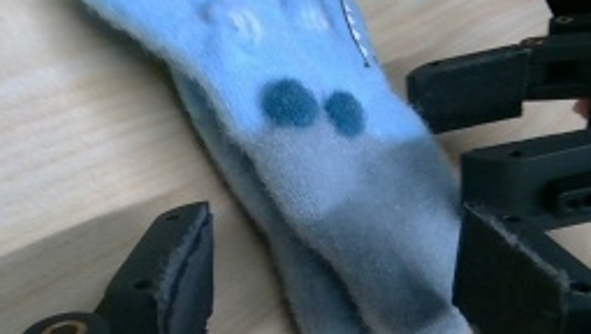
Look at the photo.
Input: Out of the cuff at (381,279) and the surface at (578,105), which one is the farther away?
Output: The surface at (578,105) is further away.
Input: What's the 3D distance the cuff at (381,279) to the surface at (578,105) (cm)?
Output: Roughly 12.8 cm in a straight line.
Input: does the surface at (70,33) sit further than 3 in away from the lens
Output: Yes
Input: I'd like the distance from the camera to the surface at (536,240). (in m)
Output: It's 0.077 m away.
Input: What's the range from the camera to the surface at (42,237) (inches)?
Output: Maybe 3.6 in.
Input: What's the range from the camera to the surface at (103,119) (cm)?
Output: Approximately 10.9 cm.
